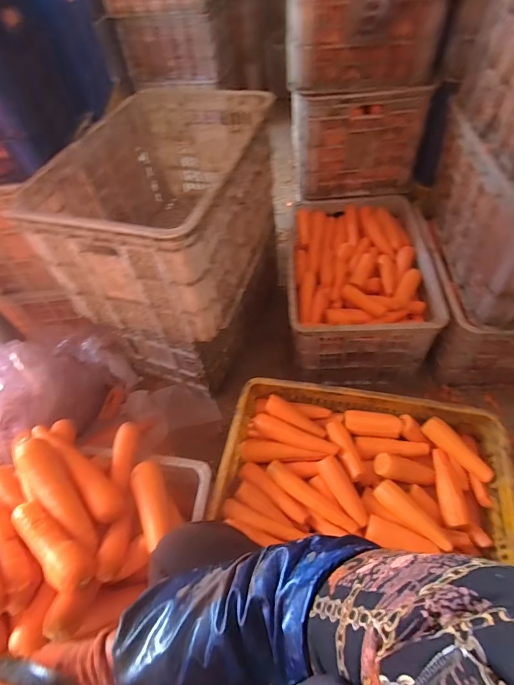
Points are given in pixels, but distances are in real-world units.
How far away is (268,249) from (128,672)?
101.4 cm

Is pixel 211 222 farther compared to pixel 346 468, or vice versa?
pixel 346 468

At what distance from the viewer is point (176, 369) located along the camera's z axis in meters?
1.016

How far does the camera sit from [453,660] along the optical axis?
150mm

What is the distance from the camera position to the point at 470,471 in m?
0.706

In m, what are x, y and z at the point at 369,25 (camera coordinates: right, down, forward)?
(0.266, -0.749, 0.865)

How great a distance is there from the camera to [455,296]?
0.920m

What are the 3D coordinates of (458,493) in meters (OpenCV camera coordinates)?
(0.372, 0.280, 0.677)

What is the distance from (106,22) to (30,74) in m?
1.607

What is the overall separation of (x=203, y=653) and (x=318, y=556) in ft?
0.462

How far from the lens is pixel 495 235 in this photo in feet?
2.501

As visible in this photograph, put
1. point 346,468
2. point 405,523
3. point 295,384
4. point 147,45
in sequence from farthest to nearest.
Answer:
point 147,45 > point 295,384 > point 346,468 > point 405,523

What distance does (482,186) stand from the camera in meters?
0.797

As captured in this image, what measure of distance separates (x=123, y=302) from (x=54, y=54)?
1.976 ft

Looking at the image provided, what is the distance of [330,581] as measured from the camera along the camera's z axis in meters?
0.278

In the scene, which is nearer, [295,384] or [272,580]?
[272,580]

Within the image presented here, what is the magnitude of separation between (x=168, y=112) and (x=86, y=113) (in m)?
0.209

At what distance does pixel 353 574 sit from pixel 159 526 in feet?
1.404

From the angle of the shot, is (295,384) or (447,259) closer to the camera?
(295,384)

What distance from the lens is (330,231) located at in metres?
1.203

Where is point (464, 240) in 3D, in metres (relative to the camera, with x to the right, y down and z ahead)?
(0.523, -0.256, 0.921)

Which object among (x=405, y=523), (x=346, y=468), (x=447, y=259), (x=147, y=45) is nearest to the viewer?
(x=405, y=523)

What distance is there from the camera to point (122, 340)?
1028 mm
